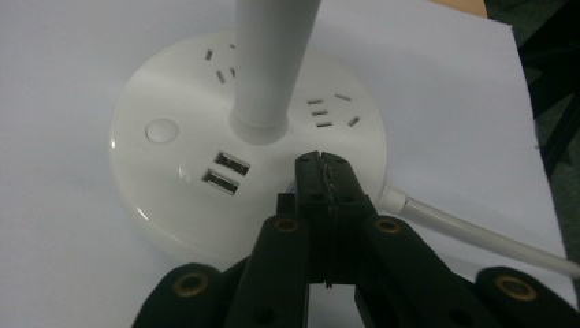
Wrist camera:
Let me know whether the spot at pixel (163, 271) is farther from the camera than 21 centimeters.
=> no
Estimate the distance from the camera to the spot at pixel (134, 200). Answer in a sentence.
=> It's about 10.1 centimeters away.
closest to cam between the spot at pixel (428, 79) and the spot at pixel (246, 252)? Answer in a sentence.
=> It's the spot at pixel (246, 252).
